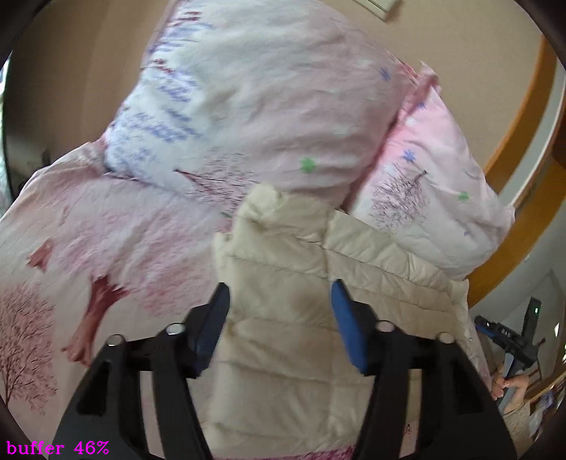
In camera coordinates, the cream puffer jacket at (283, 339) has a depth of 16.4 centimeters.
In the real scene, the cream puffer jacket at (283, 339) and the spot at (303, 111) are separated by 26.4 centimeters, point to point.
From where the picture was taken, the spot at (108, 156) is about 24.2 centimeters away.
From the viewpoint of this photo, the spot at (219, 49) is 19.5 centimeters away.
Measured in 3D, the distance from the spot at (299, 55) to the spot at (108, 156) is 31.3 centimeters.
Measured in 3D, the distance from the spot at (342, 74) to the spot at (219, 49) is 16.8 centimeters.
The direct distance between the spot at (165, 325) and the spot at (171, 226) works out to 13.0 centimeters.
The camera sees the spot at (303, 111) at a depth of 25.4 centimeters.
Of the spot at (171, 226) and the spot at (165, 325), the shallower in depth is the spot at (165, 325).
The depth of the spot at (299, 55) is 21.4 centimeters.
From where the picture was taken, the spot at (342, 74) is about 23.6 centimeters away.
